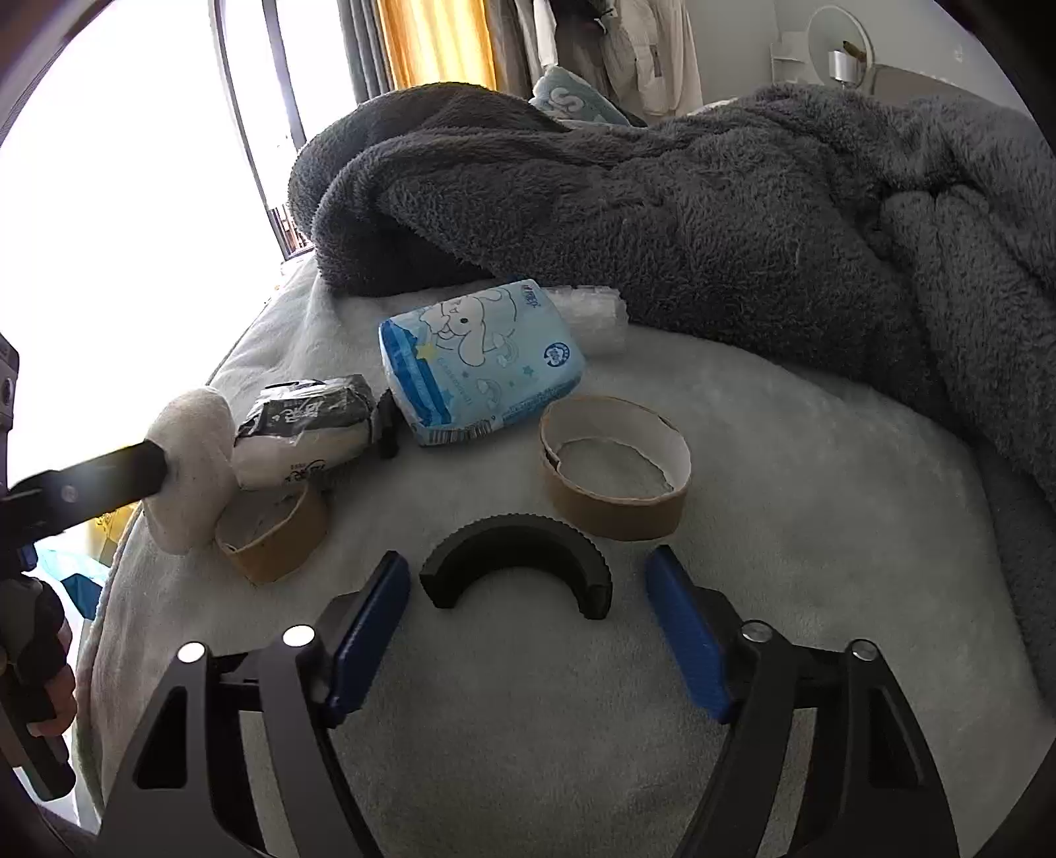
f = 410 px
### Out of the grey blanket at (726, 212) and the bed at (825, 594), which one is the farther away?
Depth comparison of the grey blanket at (726, 212) and the bed at (825, 594): the farther is the grey blanket.

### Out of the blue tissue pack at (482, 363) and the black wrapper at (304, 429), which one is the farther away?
Depth comparison of the blue tissue pack at (482, 363) and the black wrapper at (304, 429): the farther is the blue tissue pack.

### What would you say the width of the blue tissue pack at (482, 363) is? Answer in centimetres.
Edge to edge, the blue tissue pack at (482, 363) spans 7.6 cm.

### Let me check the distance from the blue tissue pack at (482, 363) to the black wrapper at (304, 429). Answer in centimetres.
Going straight from the blue tissue pack at (482, 363) to the black wrapper at (304, 429) covers 7.1 cm.

